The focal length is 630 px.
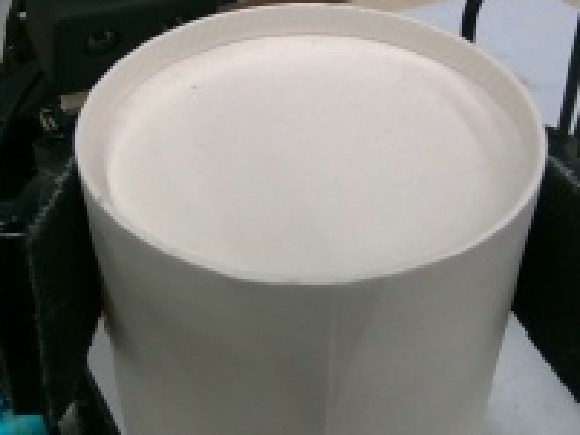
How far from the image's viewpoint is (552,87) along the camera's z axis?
0.46 m

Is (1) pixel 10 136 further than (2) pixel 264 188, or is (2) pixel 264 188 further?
(1) pixel 10 136

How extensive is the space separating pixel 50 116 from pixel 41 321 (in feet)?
0.32

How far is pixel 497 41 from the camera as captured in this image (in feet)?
1.74

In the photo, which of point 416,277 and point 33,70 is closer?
point 416,277

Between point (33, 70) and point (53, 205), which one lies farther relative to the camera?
point (33, 70)

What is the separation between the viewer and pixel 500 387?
26.4 centimetres

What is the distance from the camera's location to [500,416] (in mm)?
253

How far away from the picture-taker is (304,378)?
69 mm

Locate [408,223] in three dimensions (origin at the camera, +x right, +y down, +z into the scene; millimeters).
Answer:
(13, 1, 71)

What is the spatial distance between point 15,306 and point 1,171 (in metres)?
0.09

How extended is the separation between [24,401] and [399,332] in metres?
0.05

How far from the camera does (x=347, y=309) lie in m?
0.06

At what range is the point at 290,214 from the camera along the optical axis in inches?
2.81

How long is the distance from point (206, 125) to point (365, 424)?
0.04 meters

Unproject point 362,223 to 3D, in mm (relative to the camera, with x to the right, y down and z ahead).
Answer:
(8, 1, 71)

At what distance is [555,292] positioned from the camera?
0.284 ft

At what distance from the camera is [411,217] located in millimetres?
72

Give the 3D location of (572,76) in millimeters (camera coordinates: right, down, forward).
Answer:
(141, -71, 321)

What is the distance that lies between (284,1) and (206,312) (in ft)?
6.58

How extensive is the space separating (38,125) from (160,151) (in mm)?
94
